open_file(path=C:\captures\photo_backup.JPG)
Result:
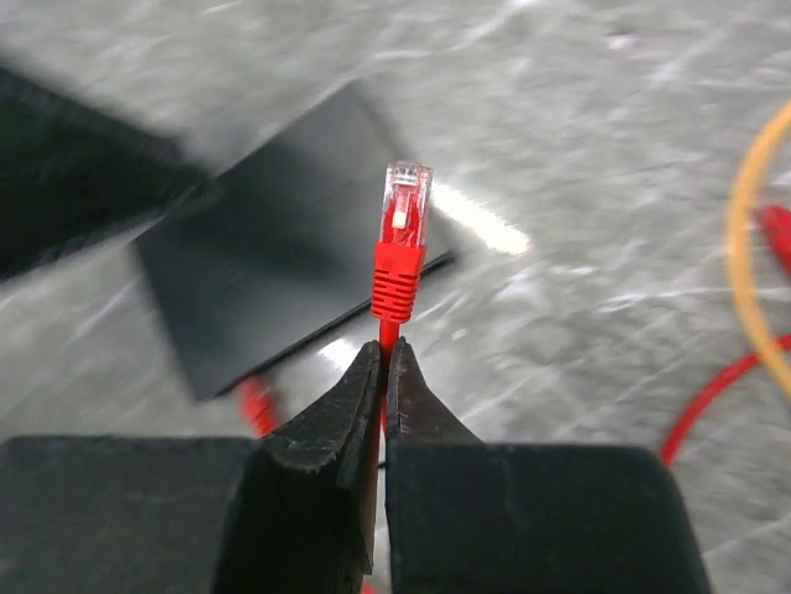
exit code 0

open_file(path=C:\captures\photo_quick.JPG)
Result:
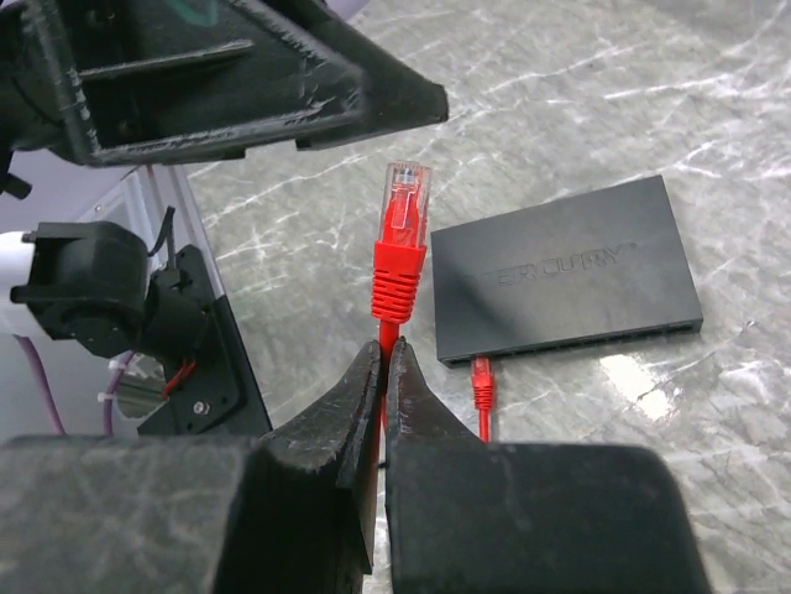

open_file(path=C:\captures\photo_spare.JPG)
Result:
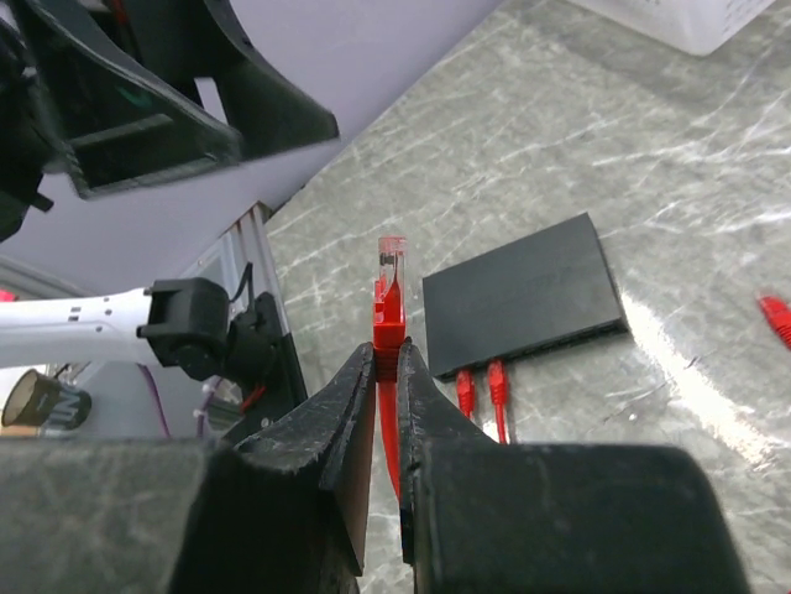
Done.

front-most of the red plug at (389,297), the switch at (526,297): red plug
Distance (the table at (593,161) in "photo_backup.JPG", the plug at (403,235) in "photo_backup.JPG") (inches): 5.5
